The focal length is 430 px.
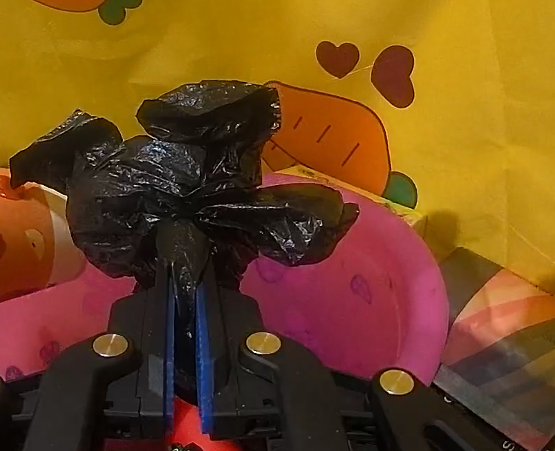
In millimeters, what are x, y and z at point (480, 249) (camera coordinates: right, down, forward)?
(170, 25, 327)

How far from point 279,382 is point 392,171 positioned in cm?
32.3

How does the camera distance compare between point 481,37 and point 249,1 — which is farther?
point 249,1

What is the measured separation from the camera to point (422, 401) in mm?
72

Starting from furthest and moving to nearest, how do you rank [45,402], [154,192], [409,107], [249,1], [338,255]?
[249,1]
[409,107]
[338,255]
[154,192]
[45,402]

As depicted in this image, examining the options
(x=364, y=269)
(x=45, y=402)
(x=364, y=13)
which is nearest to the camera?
(x=45, y=402)

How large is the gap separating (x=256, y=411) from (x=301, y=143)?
370mm

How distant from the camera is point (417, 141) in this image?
13.44 inches

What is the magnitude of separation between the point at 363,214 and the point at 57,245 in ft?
0.555

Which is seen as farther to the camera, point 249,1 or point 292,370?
point 249,1

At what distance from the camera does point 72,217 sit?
13.1 centimetres

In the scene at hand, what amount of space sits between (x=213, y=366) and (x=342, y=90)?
320mm

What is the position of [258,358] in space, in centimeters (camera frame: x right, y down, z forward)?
(-0.3, 2.6, 8.0)

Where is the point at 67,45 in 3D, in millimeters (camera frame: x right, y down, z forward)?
(-245, -211, 428)

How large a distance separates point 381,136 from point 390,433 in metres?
0.330

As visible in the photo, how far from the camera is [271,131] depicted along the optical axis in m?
0.142

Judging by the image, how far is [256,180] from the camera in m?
0.135

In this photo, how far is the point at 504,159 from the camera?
0.284m

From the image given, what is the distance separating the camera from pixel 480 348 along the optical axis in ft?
0.830

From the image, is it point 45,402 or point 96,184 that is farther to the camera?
point 96,184

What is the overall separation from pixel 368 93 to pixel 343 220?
0.828 feet

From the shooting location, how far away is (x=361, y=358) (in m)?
0.246

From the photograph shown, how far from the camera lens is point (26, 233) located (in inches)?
5.60
